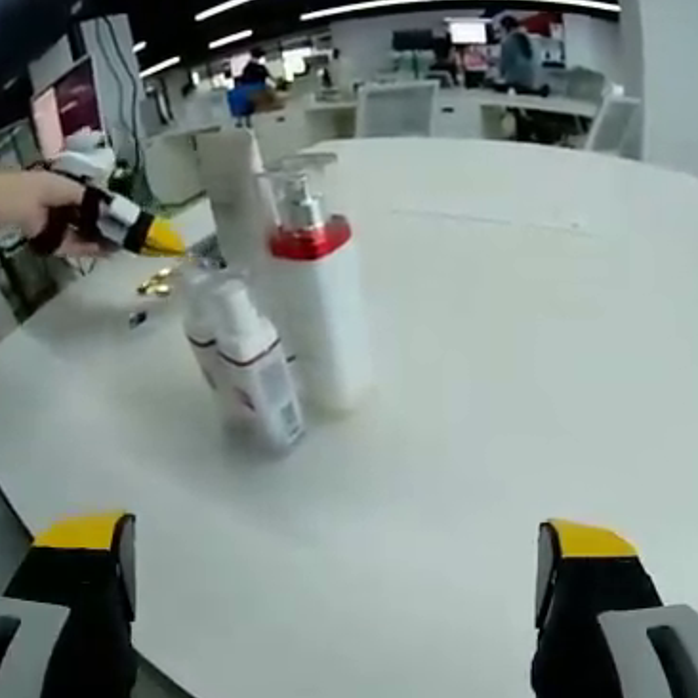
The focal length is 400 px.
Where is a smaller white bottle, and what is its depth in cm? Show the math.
Pixel: (239, 361)
Endpoints: (221, 375), (285, 356)
Size in the image = √((285 − 221)² + (375 − 356)²) = 67 px
Physical size ≈ 3.7 cm
Depth = focal length × physical size / size in the image = 400 × 3.7 / 67 = 22.1 cm
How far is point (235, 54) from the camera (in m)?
4.328
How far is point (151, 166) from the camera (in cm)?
326.2
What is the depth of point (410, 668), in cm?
13.2
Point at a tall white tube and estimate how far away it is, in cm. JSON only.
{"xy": [239, 185], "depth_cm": 20.8}
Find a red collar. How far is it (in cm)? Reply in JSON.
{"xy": [311, 241], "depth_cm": 19.9}
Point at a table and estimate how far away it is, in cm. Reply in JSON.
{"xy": [601, 357], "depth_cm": 26.3}
